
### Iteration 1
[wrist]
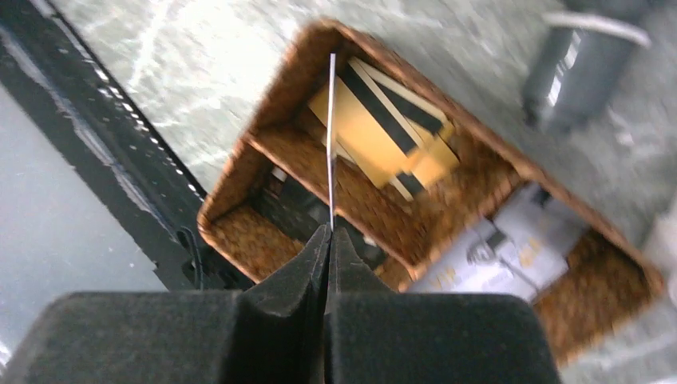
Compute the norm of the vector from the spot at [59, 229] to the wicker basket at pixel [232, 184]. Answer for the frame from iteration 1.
31.6 cm

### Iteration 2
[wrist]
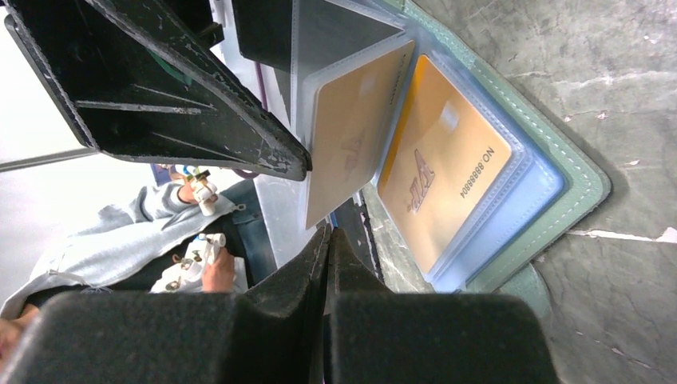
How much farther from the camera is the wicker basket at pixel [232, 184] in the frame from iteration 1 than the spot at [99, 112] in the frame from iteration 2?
15.1 cm
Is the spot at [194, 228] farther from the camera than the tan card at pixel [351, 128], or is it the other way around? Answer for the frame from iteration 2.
the spot at [194, 228]

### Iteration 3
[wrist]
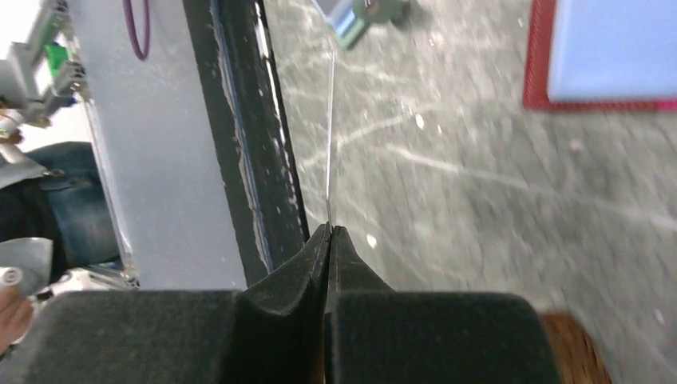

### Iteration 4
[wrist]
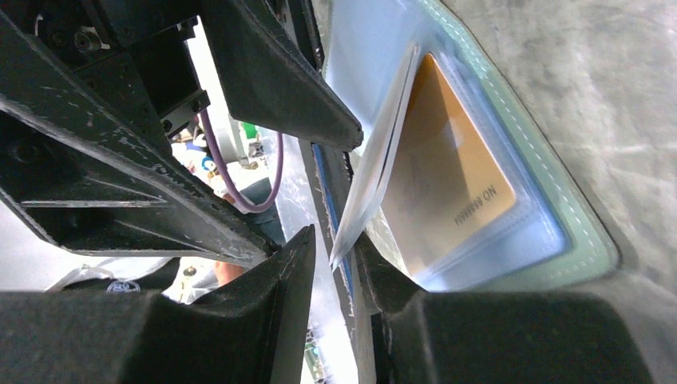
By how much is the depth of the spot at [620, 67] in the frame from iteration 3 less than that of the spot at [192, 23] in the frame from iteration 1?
14.7 cm

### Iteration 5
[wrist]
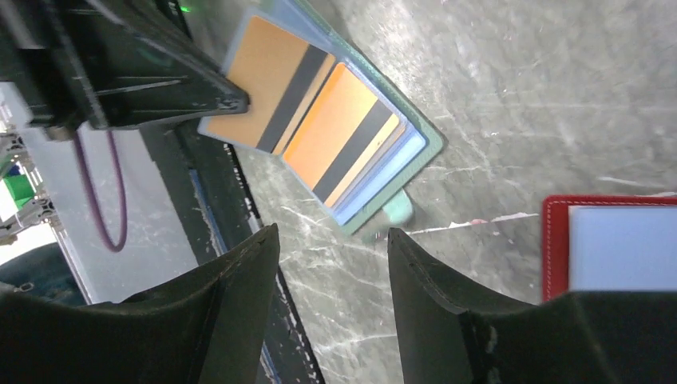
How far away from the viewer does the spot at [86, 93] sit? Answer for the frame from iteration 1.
36.2 cm
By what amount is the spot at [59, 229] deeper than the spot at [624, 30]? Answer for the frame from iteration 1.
24.7 cm

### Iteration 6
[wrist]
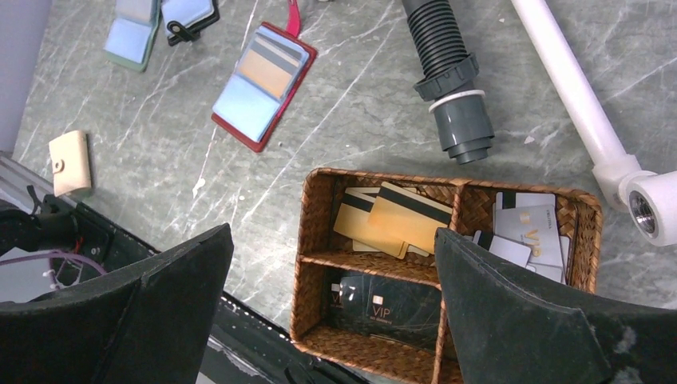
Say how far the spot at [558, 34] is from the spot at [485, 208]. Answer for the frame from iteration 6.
18.3 cm
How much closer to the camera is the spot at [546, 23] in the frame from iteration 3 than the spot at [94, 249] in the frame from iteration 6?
41.1 cm
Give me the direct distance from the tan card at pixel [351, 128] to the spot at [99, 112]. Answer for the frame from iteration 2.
9.3 cm
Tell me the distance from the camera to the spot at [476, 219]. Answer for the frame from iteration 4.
10.7 cm
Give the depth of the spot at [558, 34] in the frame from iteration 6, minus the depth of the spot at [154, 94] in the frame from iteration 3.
-14.7 cm
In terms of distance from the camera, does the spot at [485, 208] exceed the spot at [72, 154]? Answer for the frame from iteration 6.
no
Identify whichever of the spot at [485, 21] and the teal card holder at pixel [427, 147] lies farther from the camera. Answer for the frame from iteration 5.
the teal card holder at pixel [427, 147]
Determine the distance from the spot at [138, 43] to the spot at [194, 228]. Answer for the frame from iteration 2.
99.3 cm
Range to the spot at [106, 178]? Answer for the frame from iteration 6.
60.2 cm
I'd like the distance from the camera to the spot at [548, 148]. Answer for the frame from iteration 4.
8.7 cm
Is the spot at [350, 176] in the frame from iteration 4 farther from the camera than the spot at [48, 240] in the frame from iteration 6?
no
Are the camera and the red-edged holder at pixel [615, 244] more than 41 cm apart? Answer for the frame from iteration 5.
no
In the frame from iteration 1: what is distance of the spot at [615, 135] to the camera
24.6 cm
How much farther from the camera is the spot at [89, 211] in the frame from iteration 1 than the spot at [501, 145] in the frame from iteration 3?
19.4 cm
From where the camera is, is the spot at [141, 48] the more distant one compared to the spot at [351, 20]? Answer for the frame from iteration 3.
yes
